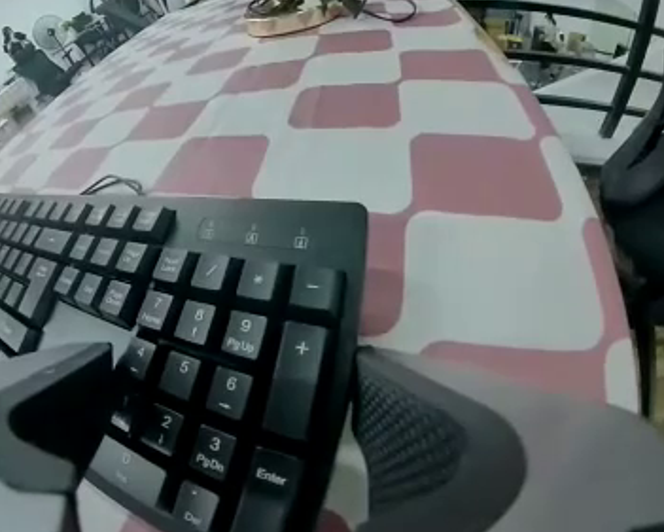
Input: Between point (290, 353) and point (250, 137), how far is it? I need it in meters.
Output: around 0.162 meters
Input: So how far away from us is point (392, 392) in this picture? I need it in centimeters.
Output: around 8.9 centimeters
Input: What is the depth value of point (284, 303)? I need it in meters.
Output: around 0.105 meters
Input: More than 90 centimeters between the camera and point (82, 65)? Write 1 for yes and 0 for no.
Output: 1
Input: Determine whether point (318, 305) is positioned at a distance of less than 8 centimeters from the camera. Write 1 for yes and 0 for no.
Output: 0
